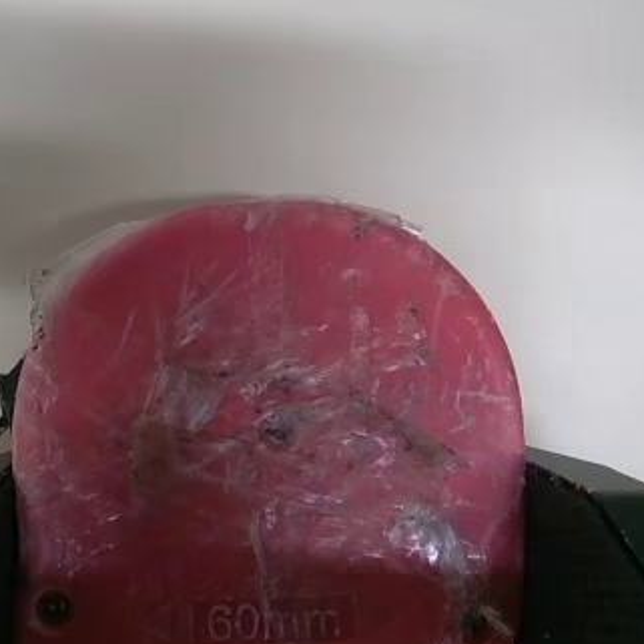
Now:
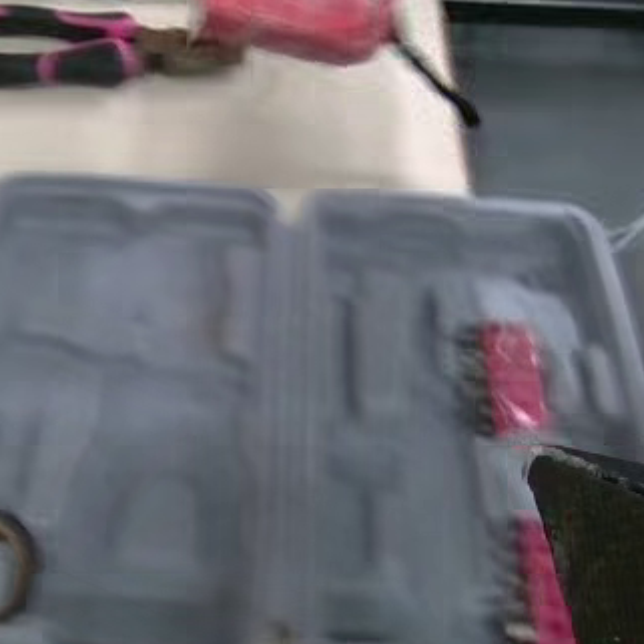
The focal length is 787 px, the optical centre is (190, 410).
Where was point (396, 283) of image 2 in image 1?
out of view
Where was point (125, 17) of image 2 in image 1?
out of view
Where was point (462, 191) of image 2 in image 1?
out of view
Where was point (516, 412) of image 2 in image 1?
out of view
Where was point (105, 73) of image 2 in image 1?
out of view
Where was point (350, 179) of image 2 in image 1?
out of view
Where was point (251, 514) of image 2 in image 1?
out of view
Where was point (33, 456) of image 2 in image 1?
out of view
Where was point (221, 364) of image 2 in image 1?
out of view
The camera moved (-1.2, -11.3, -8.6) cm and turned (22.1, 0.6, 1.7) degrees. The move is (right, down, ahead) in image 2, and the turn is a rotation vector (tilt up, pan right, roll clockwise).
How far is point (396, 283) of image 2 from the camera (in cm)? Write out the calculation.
Same point in image 1: out of view, so can't triangulate
Estimated depth ≈ 30.1 cm
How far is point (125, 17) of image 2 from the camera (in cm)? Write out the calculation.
Same point in image 1: out of view, so can't triangulate
Estimated depth ≈ 39.3 cm
